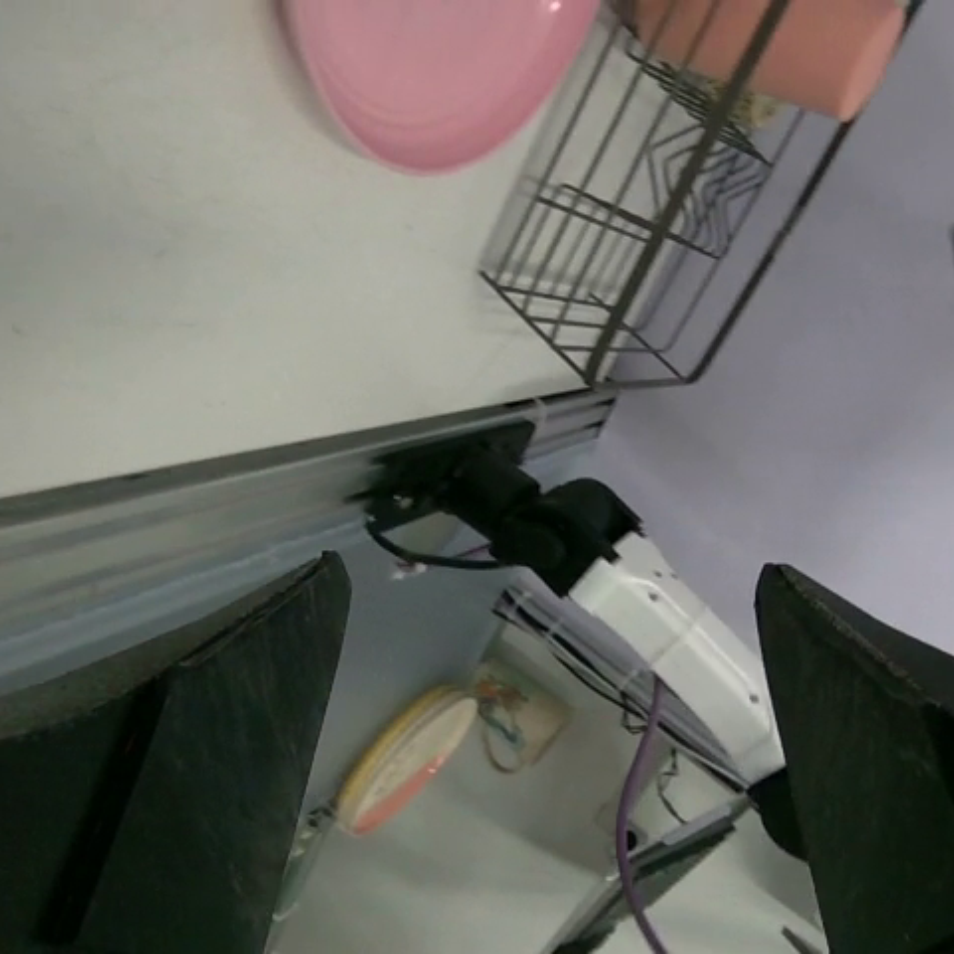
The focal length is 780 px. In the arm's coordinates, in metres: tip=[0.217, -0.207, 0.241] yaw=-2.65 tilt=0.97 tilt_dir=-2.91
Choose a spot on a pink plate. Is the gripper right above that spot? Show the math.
Pink plate: at (432, 80)
Spot straight below the gripper: left of the image
Gap right in the image ≈ 0.196 m
Gap up in the image ≈ -0.102 m
Image right, in the arm's axes = (cos(yaw), sin(yaw)) = (cos(-2.65), sin(-2.65)) = (-0.882, -0.472)
Image up, in the arm's axes = (-sin(yaw), cos(yaw)) = (0.472, -0.882)
Move = gap right * image right + gap up * image up = 0.196 * (-0.882, -0.472) + (-0.102) * (0.472, -0.882) = (-0.221, -0.003) m
Target = tip + move = (0.217, -0.207) + (-0.221, -0.003) = (-0.004, -0.210) m
Distance to move = sqrt((-0.221)^2 + (-0.003)^2) = 0.221 m
Lined up (within 0.02 m)? 0.221 >= 0.02, so no
